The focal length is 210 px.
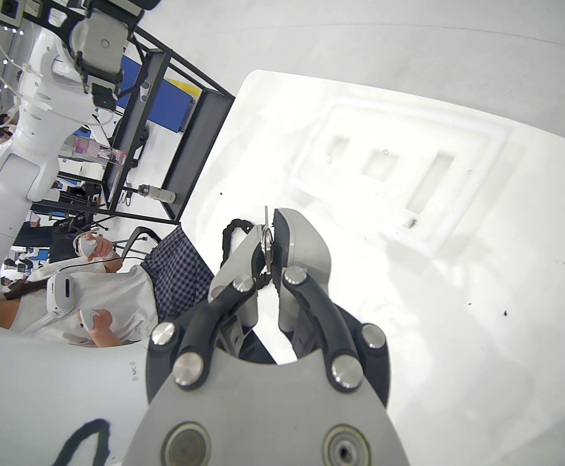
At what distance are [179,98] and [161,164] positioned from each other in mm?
788

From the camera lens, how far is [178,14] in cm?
278.0

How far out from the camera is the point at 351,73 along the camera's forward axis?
1.060 meters

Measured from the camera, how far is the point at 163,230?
2096mm

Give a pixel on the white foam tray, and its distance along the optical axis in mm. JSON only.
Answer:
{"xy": [463, 145], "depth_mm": 293}

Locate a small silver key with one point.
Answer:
(267, 229)

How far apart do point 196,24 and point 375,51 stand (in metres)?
2.453

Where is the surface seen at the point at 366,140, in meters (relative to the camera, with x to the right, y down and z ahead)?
(0.166, -0.151, 0.386)

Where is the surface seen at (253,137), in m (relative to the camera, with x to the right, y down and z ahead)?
(-0.070, -0.246, 0.611)

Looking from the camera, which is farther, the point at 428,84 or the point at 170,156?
the point at 170,156

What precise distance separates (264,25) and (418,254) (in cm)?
201.4

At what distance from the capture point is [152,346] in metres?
0.067

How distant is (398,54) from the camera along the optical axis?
92.8cm

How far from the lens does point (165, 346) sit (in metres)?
0.067

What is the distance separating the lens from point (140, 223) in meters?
2.369

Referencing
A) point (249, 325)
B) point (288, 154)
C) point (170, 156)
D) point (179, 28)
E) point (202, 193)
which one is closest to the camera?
point (249, 325)

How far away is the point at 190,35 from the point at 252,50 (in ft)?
4.712

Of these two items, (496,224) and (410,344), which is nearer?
(496,224)

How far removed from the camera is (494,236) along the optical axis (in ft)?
0.914
